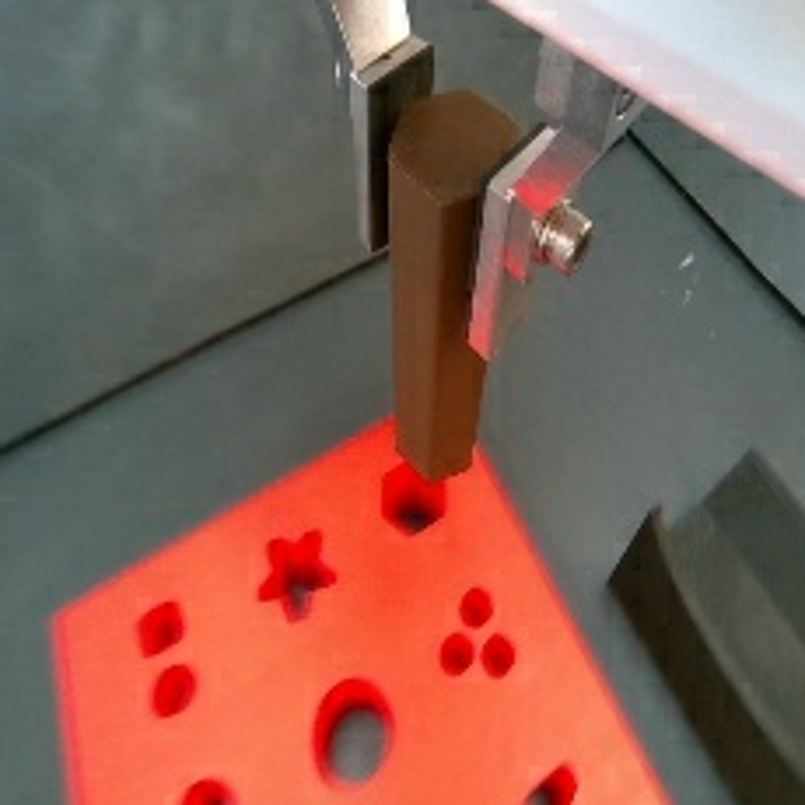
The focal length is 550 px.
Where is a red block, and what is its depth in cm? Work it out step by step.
Position in the image: (222, 670)
Opposite edges: (57, 622), (568, 622)
Apparent size = 568 − 57 = 511 px
True size ≈ 25.8 cm
Distance from the camera = focal length × true size / apparent size = 550 × 25.8 / 511 = 27.8 cm
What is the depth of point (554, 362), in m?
0.410
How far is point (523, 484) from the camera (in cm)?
36.4
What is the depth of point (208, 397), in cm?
39.7
